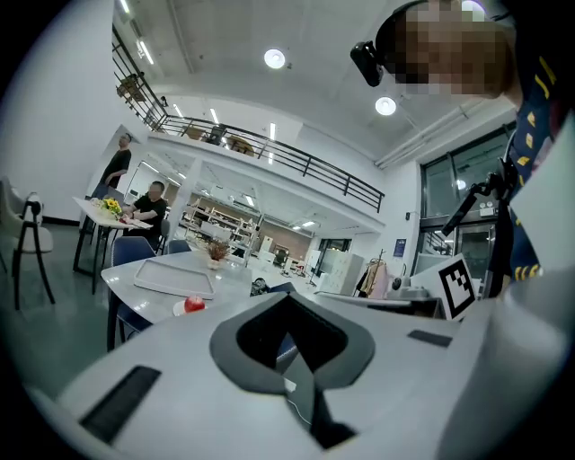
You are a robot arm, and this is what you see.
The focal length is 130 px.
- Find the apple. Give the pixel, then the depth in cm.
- column 193, row 304, 40 centimetres
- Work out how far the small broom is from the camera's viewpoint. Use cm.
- I don't see the small broom anywhere in the frame.
